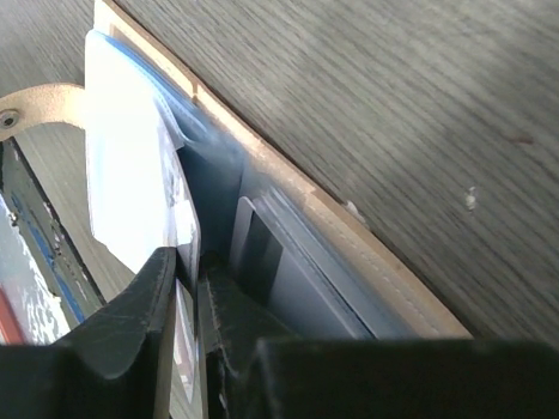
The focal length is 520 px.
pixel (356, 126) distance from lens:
9.7 centimetres
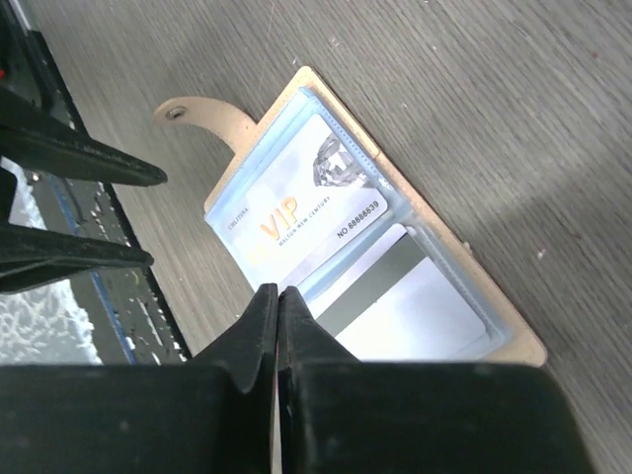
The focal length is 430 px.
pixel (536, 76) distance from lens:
15.1 centimetres
